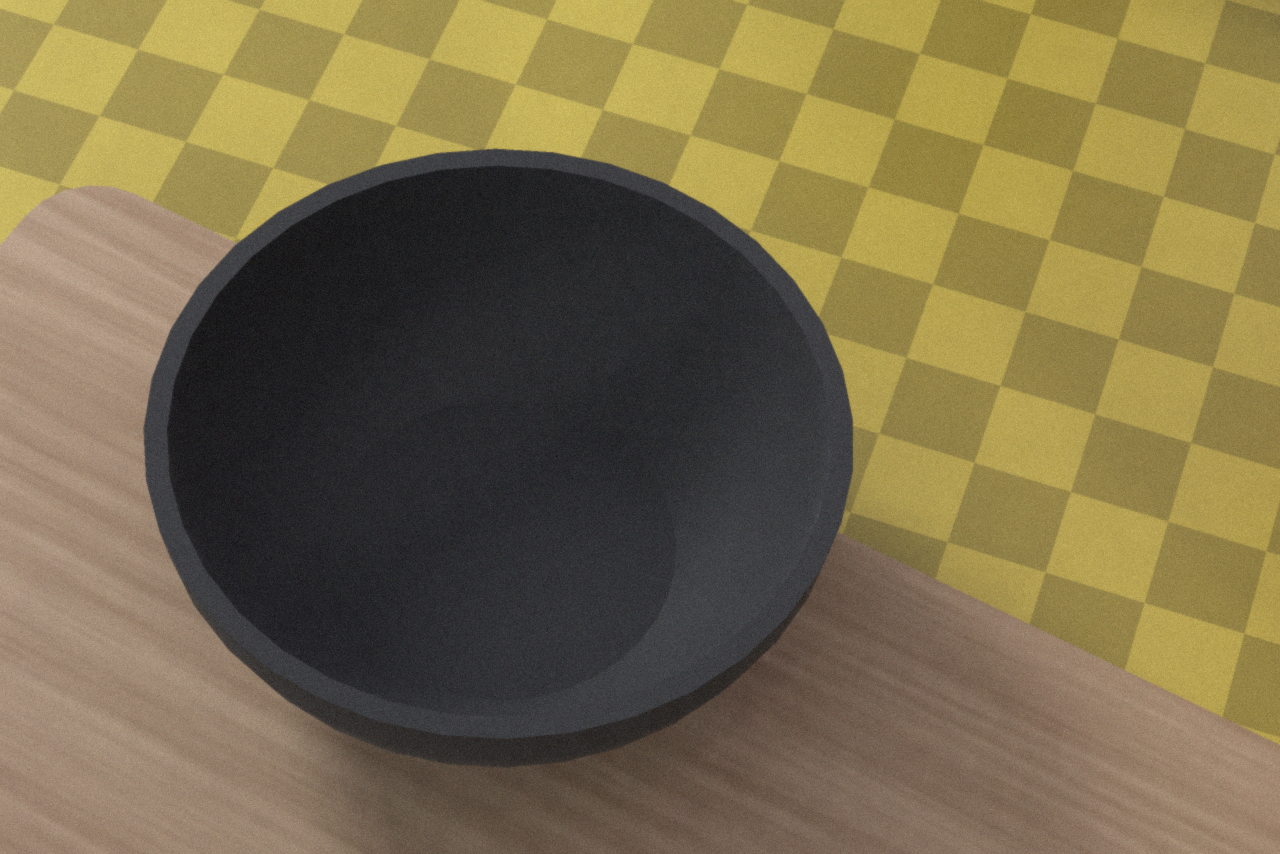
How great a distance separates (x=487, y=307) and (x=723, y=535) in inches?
1.90

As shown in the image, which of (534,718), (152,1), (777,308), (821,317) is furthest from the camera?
(152,1)

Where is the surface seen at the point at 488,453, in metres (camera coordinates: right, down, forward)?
(-0.021, 0.004, 0.430)

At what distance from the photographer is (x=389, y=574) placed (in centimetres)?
41.8

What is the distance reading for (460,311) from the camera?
0.433m

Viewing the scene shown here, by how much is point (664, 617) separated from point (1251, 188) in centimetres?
12.2

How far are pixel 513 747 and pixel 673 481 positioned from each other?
2.55 inches

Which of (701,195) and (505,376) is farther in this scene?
(701,195)

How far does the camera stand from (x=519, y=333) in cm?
43.5

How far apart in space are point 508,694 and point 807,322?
6.4 centimetres

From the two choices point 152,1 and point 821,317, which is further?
point 152,1

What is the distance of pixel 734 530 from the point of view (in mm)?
418

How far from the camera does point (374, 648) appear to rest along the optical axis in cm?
41.2

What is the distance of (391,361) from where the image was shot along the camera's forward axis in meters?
0.432

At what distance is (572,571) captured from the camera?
420 millimetres

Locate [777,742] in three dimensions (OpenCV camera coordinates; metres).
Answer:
(0.018, 0.042, 0.411)

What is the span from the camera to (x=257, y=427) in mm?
419
